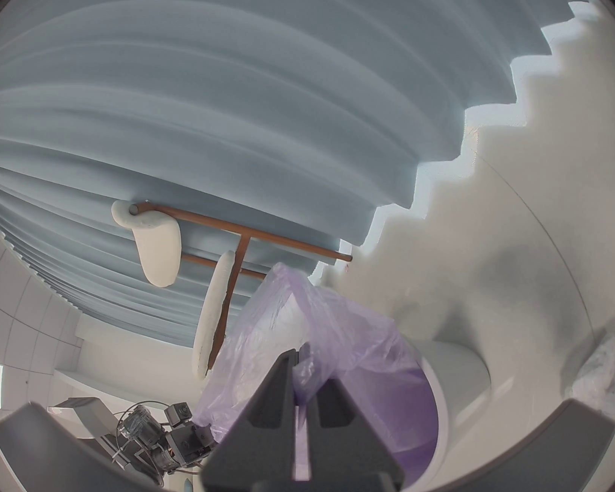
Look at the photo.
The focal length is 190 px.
**Distance from camera: which is greater, the spot at [171, 354] or the spot at [355, 235]? Reply in plain English.**
Of the two, the spot at [171, 354] and the spot at [355, 235], the farther is the spot at [171, 354].

**Distance from camera: which is greater, the spot at [431, 249] or the spot at [277, 132]? Reply in plain English.**
Of the two, the spot at [431, 249] and the spot at [277, 132], the farther is the spot at [431, 249].

**Distance from camera: which is greater, the spot at [365, 266] or the spot at [395, 91]? Reply in plain English.**
Of the two, the spot at [365, 266] and the spot at [395, 91], the farther is the spot at [365, 266].

**How far does the camera sit from the spot at [183, 138]? Reply in plain English.**
The spot at [183, 138] has a depth from the camera of 38.6 cm.

**distance from the spot at [395, 91] to the spot at [277, 132]? Reply in plain English.**
The Euclidean distance from the spot at [395, 91] to the spot at [277, 132] measures 22.6 cm.

**Find the distance between the spot at [171, 354] and the spot at [355, 235]. Reply in plain English.**
The real-world distance between the spot at [171, 354] and the spot at [355, 235] is approximately 357.0 cm.

